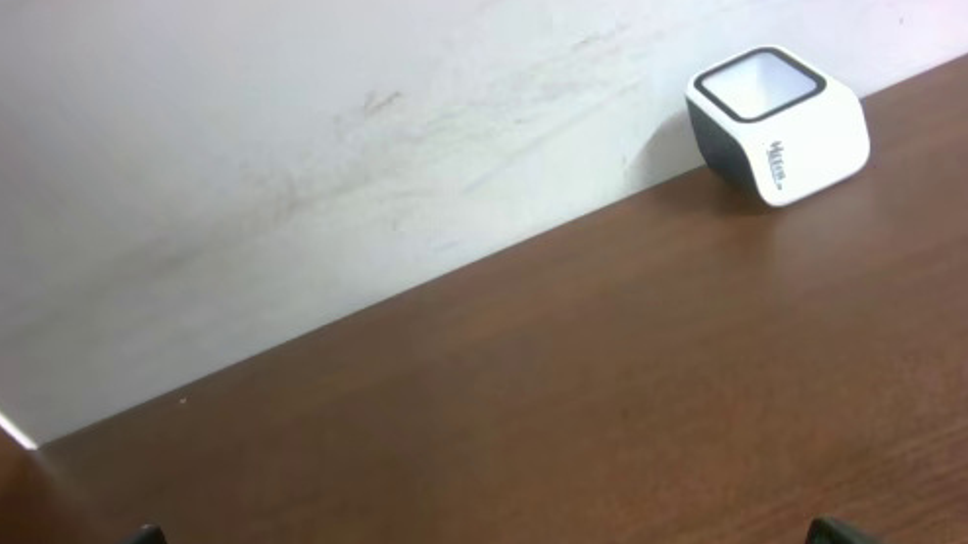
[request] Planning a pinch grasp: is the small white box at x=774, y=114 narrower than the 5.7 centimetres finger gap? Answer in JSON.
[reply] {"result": false}
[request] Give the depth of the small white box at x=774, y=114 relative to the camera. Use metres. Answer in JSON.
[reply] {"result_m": 0.466}
